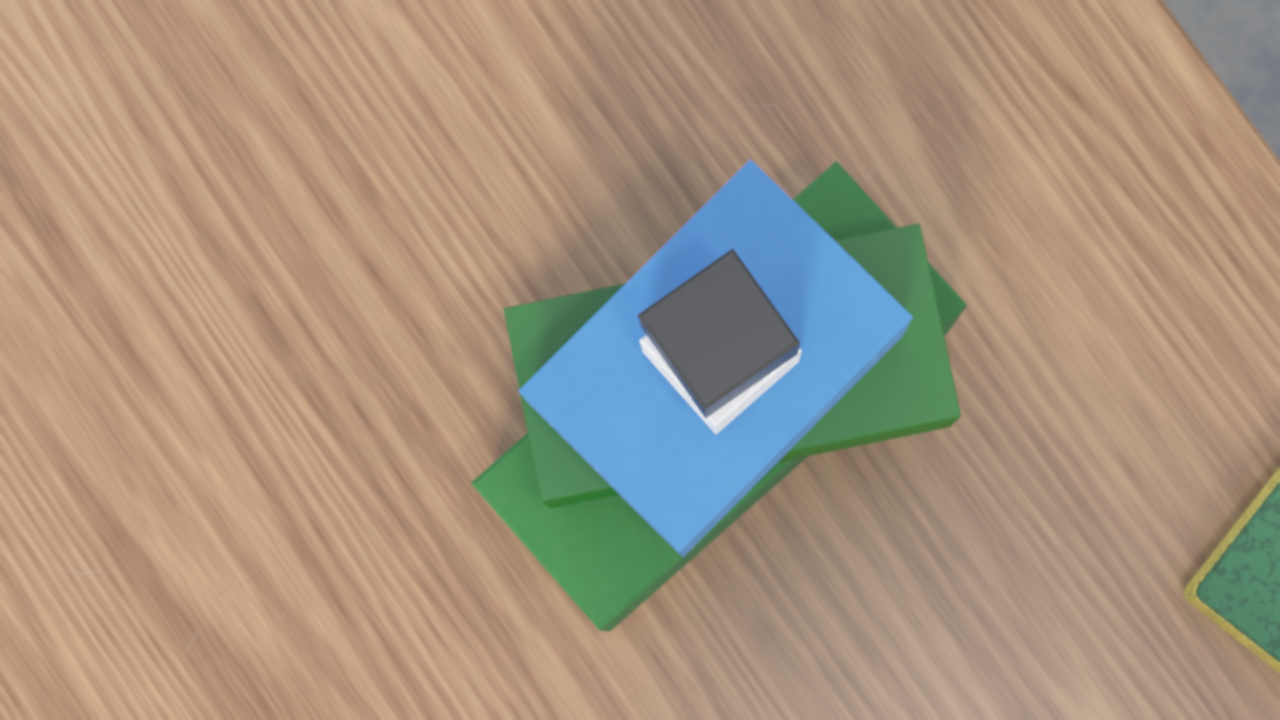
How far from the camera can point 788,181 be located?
916 millimetres

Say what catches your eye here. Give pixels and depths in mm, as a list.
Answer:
- cube (719, 333): 686 mm

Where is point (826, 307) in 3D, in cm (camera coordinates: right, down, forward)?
(5.1, -1.4, 74.5)

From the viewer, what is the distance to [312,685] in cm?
90.4

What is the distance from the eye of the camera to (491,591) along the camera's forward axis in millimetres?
905

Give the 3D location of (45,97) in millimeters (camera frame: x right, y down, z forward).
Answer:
(-201, -89, 927)

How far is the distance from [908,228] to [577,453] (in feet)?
0.380

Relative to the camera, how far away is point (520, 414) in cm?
91.1

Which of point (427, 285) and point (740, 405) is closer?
point (740, 405)

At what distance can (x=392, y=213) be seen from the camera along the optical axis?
91.9cm

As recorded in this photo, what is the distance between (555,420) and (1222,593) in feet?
0.812

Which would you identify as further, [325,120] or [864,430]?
[325,120]

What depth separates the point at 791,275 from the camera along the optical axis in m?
0.746

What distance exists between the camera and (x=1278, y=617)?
86.6cm

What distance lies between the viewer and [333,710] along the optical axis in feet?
2.962

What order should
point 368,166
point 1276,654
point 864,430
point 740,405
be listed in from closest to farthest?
point 740,405 → point 864,430 → point 1276,654 → point 368,166

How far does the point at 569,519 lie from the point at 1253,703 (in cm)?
23.8

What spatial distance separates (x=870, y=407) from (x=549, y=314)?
97 millimetres
